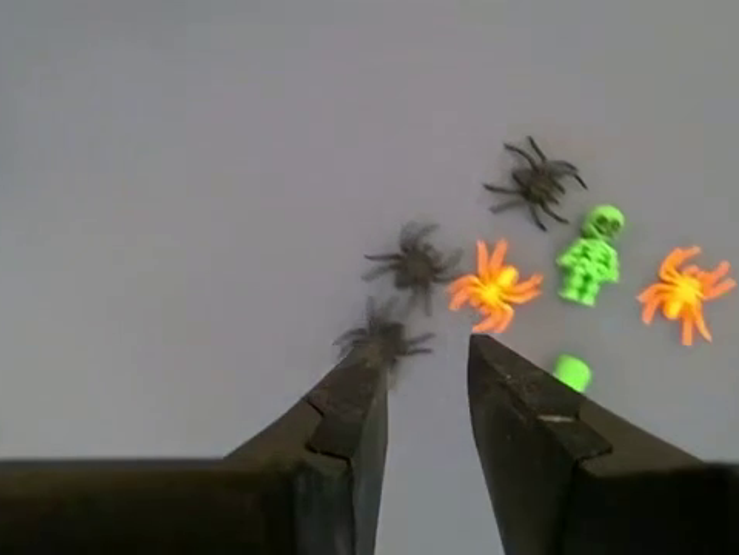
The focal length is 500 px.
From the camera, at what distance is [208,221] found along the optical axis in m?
0.182

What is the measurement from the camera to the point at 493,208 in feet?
0.576

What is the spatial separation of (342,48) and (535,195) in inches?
3.39

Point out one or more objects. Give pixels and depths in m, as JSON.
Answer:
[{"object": "green skeleton", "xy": [587, 256], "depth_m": 0.172}]

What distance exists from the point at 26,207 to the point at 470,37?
173mm

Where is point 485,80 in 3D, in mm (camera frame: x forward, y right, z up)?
(175, 41, 70)

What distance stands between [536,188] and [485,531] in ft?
0.405

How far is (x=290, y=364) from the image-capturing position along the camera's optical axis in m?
0.182

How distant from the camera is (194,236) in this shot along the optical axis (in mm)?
183

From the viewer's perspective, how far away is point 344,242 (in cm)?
17.9

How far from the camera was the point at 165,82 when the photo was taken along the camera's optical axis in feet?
0.596

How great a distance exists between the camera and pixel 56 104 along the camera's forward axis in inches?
7.27

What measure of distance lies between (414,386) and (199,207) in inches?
3.97

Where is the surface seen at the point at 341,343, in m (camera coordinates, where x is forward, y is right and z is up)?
(0.180, -0.010, -0.023)

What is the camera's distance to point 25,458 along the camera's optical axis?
18.8 centimetres
